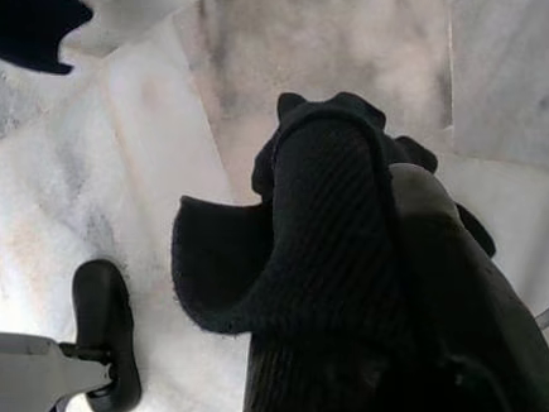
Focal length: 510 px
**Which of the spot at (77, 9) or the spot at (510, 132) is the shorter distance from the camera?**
The spot at (77, 9).

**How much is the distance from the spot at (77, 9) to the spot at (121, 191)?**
242 mm.

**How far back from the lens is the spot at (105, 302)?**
626 mm.

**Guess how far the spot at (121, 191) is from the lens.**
661 mm.

